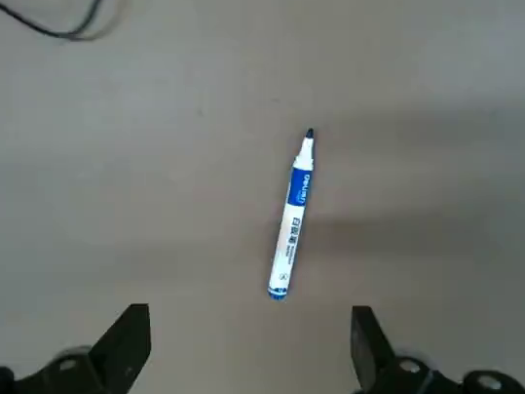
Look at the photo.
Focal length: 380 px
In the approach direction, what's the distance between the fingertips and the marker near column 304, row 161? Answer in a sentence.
Along the tool axis, the marker near column 304, row 161 sits beyond the tool tip by 131 mm.
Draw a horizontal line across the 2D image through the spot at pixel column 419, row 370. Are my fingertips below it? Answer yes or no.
No.
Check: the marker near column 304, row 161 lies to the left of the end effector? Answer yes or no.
No.
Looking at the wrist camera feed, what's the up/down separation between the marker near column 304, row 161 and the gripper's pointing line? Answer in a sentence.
Measured in the wrist cam image, the marker near column 304, row 161's vertical distance from the end effector's aim line is 57 mm up.
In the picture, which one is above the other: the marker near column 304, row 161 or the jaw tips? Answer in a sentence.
In the picture, the marker near column 304, row 161 is above the jaw tips.
